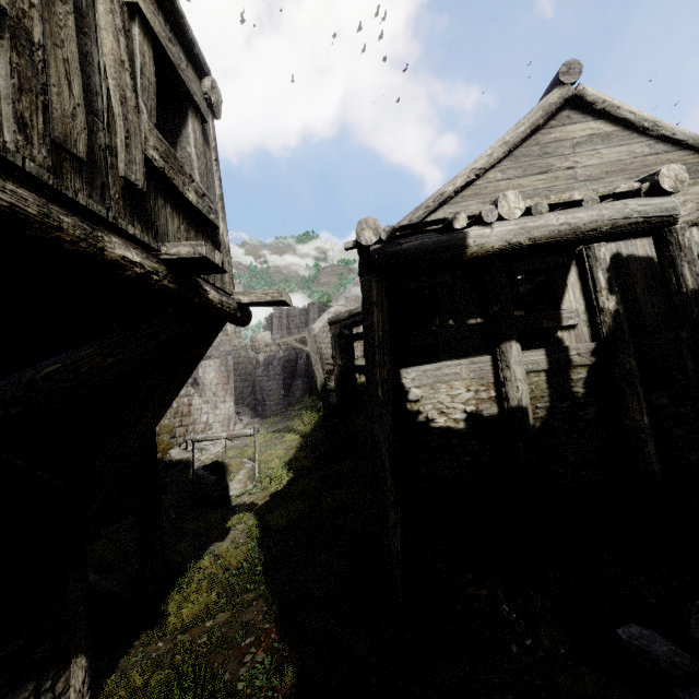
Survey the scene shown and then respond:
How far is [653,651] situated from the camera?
3.49 metres

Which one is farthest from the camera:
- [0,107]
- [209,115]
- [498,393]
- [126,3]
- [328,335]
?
[328,335]

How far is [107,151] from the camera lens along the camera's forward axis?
226cm

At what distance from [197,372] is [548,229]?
77.6ft

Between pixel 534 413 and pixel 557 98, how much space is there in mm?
6447

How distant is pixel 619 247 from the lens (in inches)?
286

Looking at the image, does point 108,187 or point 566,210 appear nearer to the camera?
point 108,187

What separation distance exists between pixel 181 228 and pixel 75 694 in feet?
17.9

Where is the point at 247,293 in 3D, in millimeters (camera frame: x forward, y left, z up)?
(4098, 1197, 659)

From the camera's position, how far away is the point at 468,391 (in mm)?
7207

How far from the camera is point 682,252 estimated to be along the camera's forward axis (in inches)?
197

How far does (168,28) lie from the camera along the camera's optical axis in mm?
3447

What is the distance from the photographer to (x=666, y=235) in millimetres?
5129

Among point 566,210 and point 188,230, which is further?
point 566,210

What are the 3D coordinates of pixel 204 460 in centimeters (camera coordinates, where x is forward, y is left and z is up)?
(1633, 676, -518)

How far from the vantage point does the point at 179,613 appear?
591 centimetres

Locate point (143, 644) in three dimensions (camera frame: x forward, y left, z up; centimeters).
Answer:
(553, 326, -468)

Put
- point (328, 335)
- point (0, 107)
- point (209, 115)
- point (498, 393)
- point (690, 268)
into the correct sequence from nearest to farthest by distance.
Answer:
point (0, 107) → point (209, 115) → point (690, 268) → point (498, 393) → point (328, 335)

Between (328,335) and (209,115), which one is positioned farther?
(328,335)

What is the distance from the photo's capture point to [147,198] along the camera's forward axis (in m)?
2.69

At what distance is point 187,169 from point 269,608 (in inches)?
251

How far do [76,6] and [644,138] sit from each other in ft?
31.6

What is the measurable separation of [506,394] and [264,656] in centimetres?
574
